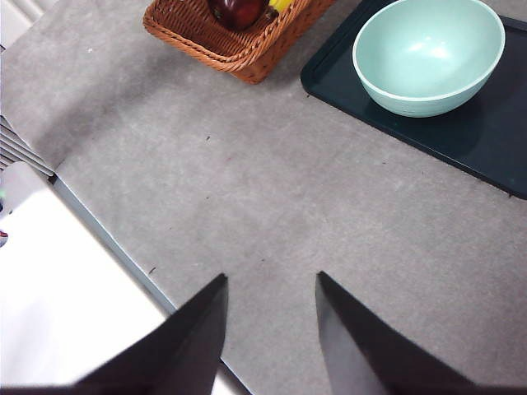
gripper pushed 260 mm where it points... still short of the plum at <237, 12>? Return a boolean.
true
Compute the x-y correction (end-effector frame, no approach) needed to point the gripper at the plum at <237, 12>. Report lengths in mm.
left: 38 mm; up: 115 mm
